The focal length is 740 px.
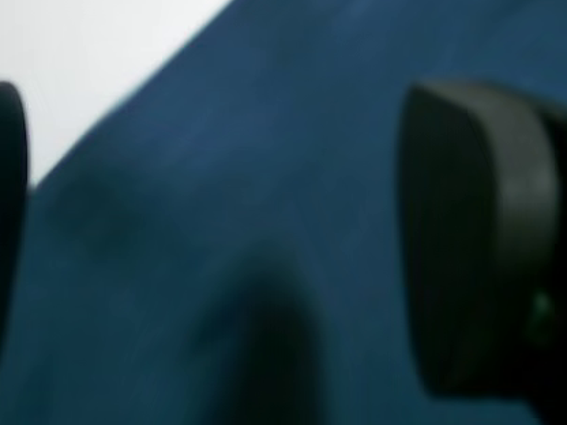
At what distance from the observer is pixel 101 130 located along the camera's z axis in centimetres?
16.9

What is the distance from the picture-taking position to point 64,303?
0.158 metres

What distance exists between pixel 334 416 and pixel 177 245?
1.98 inches

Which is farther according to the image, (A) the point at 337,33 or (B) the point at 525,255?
(A) the point at 337,33

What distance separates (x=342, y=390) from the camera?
0.166 m

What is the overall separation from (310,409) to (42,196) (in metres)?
0.075

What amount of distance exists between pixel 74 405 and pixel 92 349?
0.039ft

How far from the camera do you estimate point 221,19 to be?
0.599ft

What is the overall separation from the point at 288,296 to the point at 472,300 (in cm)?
8.6

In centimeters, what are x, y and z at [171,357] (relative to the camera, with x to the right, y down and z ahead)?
(-2.5, 3.1, 16.0)

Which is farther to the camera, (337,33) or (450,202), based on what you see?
(337,33)

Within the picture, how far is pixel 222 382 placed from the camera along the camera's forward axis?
16.1 cm

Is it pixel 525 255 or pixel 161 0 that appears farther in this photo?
pixel 161 0

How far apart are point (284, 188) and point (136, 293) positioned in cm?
4.2

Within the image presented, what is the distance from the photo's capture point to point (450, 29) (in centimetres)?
19.5

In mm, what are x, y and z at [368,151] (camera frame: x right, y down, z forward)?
(20, -15, 182)

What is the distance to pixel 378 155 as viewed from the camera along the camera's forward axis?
0.597ft

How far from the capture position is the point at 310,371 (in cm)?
16.6

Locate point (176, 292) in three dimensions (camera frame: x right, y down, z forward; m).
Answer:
(-0.024, 0.018, 0.164)

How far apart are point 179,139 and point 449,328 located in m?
0.098

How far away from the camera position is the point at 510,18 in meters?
0.199
